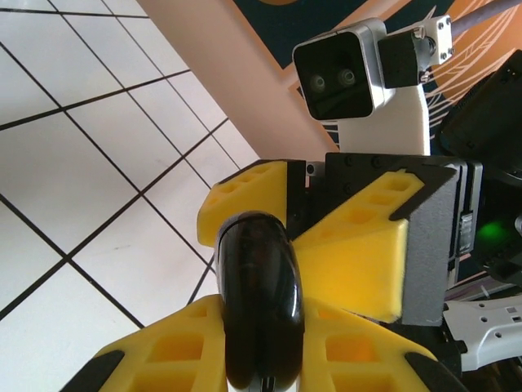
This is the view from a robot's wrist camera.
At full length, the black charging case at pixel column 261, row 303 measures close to 4.0 cm.
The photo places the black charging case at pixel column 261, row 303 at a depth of 6.8 cm.
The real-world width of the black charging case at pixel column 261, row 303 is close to 1.7 cm.
